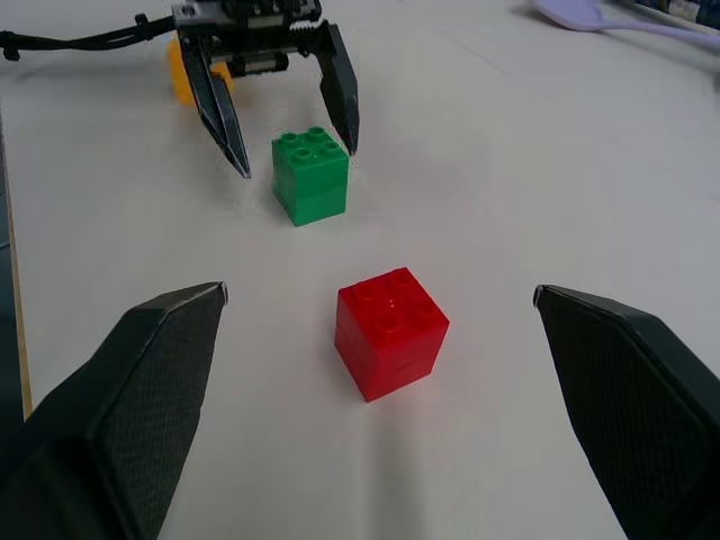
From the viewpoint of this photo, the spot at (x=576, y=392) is 84 millimetres away.
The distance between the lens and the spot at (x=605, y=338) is 74 millimetres.
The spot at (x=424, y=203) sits 260 millimetres from the camera.
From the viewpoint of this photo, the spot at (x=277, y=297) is 203 millimetres away.
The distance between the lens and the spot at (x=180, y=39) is 220 millimetres.
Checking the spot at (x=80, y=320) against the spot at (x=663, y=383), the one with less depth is the spot at (x=663, y=383).
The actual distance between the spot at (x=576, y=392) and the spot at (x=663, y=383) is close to 24 millimetres.
